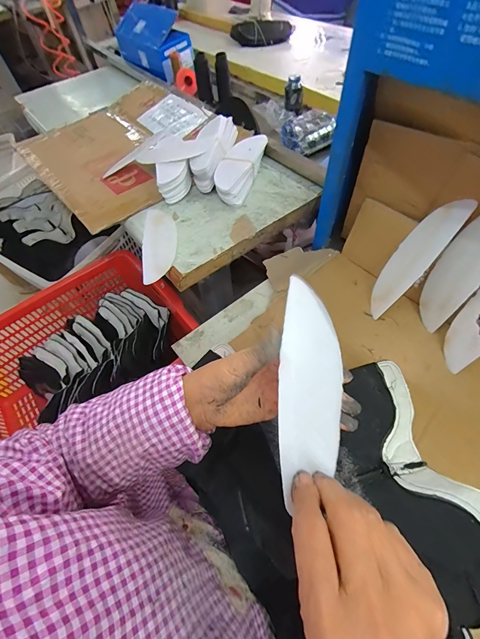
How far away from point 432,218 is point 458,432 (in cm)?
32.8

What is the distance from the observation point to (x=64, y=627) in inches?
6.55

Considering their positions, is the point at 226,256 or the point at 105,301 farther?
the point at 105,301

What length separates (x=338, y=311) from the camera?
0.554 metres

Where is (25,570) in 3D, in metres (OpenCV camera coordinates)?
(-0.127, 0.149, 0.176)

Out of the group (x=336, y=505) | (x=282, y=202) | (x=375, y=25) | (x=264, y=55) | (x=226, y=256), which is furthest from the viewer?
(x=264, y=55)

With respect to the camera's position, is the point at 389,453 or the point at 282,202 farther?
the point at 282,202

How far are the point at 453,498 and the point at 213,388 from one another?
0.912 feet

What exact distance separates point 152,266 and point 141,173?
0.353m

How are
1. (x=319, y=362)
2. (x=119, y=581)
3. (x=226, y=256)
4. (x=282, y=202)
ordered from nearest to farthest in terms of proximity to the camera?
(x=119, y=581) → (x=319, y=362) → (x=226, y=256) → (x=282, y=202)

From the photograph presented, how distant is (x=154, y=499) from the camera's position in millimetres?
430

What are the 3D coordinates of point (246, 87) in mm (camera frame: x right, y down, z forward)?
(22, -811, 1041)

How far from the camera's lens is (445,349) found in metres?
0.496

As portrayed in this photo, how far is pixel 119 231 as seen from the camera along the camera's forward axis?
0.919 meters

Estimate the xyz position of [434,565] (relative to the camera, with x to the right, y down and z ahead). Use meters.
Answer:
(0.183, 0.232, 0.280)

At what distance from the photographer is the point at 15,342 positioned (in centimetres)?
79.7

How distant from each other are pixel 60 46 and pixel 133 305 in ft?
7.474

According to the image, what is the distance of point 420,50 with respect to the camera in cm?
32.4

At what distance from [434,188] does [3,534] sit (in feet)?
2.037

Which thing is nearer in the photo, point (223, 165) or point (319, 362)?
point (319, 362)

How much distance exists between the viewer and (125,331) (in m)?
0.771

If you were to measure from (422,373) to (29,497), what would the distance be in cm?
52.2

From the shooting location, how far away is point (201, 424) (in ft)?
0.974
